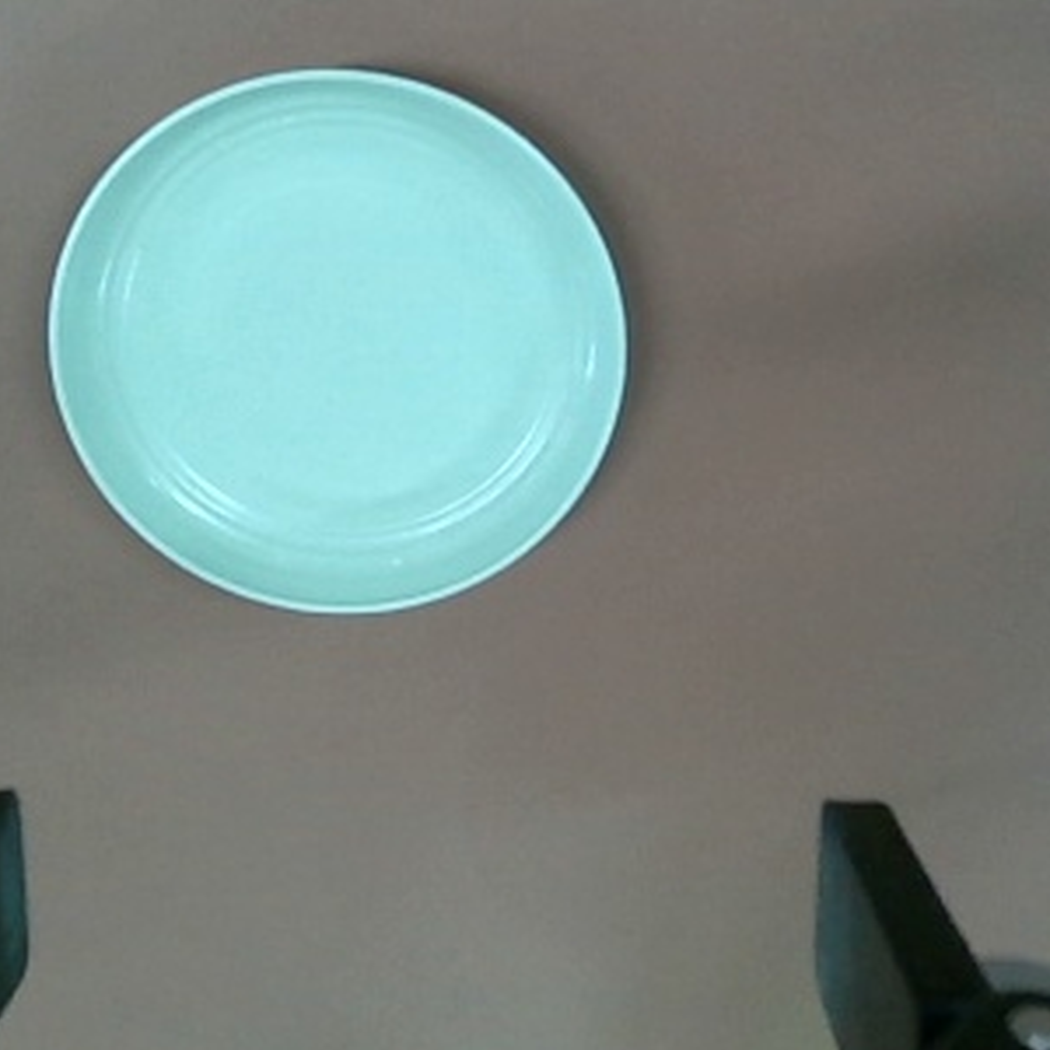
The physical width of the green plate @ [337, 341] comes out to 20.0 centimetres.
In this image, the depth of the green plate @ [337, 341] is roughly 48.7 centimetres.
